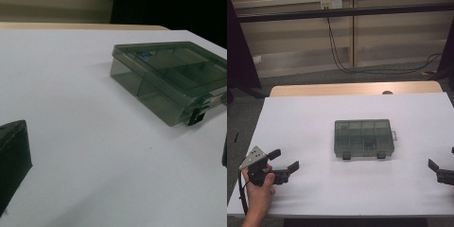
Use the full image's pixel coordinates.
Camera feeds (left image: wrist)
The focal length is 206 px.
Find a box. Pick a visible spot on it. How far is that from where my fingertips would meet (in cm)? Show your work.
Where the fingertips would meet: pixel (123, 127), depth ~ 11.4 cm
Box: pixel (181, 80), depth ~ 25.6 cm
Forward = object depth - fingertip depth = 25.6 - 11.4 = 14.2 cm
Right of the fingertips ~ 8.4 cm
Down from the fingertips ~ -4.8 cm
Total distance = sqrt(forward**2 + right**2 + down**2) = sqrt(14.2**2 + 8.4**2 + (-4.8)**2) = 17.2 cm
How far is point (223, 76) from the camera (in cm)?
30.9
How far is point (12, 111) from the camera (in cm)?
20.8
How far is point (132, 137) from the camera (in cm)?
21.9
